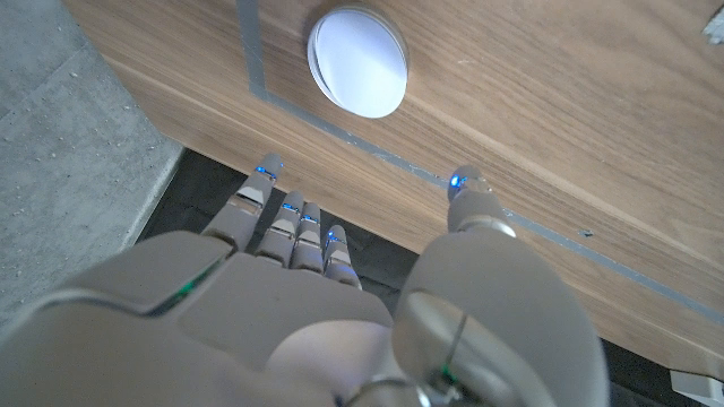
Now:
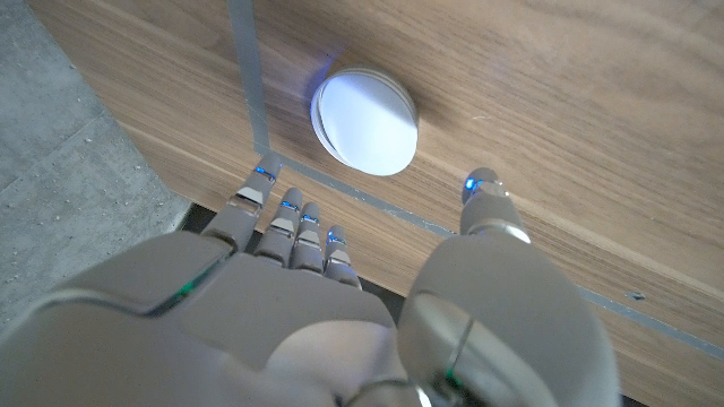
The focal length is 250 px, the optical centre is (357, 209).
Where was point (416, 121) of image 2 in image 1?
[407, 63]
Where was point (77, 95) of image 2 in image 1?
[57, 23]
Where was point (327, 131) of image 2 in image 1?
[323, 72]
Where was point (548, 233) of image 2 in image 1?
[517, 176]
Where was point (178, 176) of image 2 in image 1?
[169, 118]
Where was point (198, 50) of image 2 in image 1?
out of view
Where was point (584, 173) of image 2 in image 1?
[550, 118]
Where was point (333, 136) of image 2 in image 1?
[328, 77]
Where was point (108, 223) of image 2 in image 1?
[102, 163]
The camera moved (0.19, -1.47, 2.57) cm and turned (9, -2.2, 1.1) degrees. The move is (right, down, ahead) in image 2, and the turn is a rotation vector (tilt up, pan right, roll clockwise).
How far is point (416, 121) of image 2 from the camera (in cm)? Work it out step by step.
Match in image 1: (407, 63)
Lens distortion: small, but non-square pixels can throw off triangulation
Estimated depth ≈ 17.6 cm
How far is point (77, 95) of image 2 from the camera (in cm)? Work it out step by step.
Match in image 1: (57, 23)
Lens distortion: small, but non-square pixels can throw off triangulation
Estimated depth ≈ 29.8 cm
